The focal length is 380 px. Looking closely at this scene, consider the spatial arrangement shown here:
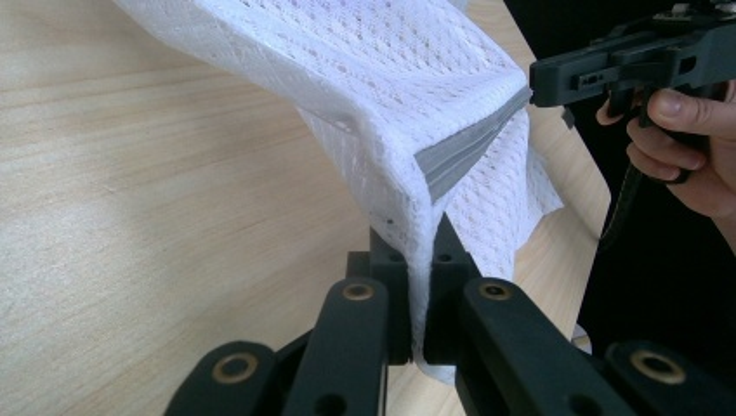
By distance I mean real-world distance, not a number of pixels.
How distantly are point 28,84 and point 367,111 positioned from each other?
0.304 feet

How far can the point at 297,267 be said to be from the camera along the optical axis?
0.455 ft

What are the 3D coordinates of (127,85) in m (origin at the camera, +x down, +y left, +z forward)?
(-0.039, 0.077, 0.119)

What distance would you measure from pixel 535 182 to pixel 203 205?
0.928 feet

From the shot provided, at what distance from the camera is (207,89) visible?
13.8 cm

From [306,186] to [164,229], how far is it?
58 millimetres

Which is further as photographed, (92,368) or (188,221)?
(188,221)

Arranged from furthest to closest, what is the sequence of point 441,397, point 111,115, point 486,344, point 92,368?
point 441,397
point 111,115
point 92,368
point 486,344

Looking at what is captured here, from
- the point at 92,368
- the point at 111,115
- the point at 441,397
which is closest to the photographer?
the point at 92,368

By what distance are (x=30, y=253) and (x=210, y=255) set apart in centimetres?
4.3

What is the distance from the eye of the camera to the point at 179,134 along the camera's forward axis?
4.93 inches

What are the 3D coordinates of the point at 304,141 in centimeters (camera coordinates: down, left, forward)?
(-2.9, 2.7, 16.2)

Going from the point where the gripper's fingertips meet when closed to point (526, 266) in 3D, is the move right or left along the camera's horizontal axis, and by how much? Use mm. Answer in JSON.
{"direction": "right", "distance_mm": 104}

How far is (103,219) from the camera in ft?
0.336

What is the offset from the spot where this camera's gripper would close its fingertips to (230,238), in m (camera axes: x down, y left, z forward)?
(0.003, 0.056, 0.012)

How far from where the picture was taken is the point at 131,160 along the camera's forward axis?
0.112 m

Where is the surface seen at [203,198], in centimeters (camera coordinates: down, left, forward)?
(-0.3, 5.4, 12.4)

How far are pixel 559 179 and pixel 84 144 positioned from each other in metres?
0.394

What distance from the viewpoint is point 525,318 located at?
0.208 ft

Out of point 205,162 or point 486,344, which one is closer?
point 486,344

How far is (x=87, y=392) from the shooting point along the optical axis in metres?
0.089

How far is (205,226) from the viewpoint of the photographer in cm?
12.1

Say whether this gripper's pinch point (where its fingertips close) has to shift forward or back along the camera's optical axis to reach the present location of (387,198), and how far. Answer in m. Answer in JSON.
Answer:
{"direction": "back", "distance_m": 0.022}

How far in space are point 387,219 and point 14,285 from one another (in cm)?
8.8

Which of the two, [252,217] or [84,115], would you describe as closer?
[84,115]

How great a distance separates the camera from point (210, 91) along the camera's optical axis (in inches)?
5.47

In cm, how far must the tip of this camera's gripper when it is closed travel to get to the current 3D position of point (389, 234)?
2.2
